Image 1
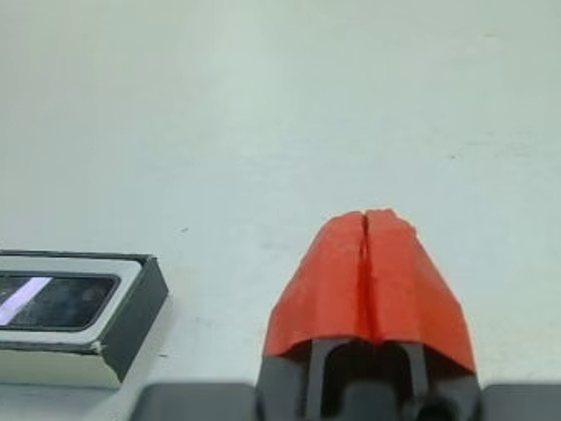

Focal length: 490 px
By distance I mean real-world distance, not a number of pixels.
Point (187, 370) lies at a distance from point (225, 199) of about 10.8 centimeters.
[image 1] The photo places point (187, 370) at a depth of 17.6 centimeters.
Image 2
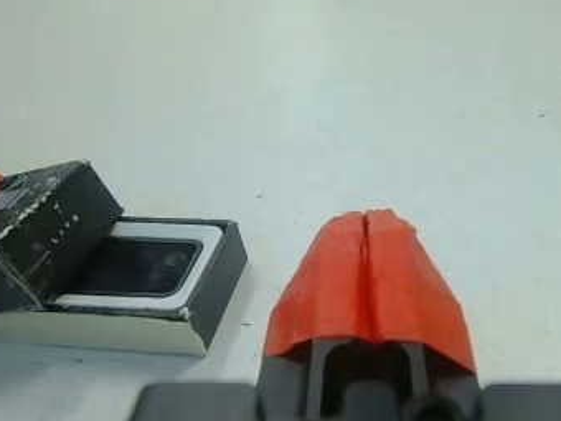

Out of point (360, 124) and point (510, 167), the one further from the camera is point (360, 124).
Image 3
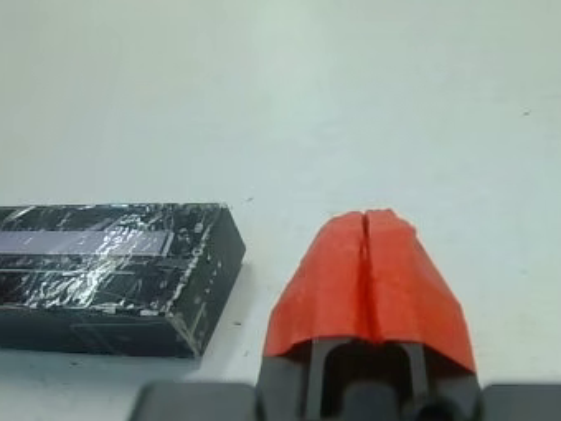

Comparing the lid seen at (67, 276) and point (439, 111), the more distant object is point (439, 111).
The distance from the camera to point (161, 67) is 40.7 centimeters.
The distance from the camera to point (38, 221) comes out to 21.5 centimeters.
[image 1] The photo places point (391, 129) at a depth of 30.7 centimeters.
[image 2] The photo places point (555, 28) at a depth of 32.3 centimeters.
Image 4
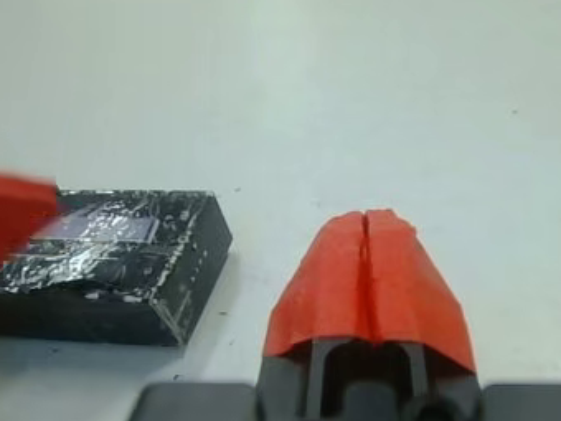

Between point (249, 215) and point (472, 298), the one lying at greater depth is point (249, 215).
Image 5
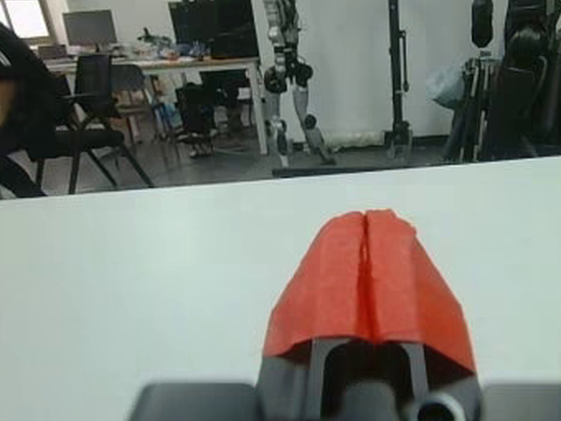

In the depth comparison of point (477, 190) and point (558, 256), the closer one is point (558, 256).
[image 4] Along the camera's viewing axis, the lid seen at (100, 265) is 17.7 centimeters out.
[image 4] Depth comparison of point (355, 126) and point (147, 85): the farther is point (147, 85).
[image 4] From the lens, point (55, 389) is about 16.7 centimeters away.
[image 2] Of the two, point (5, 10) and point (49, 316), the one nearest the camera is point (49, 316).
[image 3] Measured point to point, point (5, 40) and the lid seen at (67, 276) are 45.3 centimeters apart.
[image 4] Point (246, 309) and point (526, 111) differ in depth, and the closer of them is point (246, 309).
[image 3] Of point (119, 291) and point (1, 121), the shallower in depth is point (119, 291).
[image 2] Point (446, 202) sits 20.5 centimeters from the camera.
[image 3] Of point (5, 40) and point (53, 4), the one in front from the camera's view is point (5, 40).
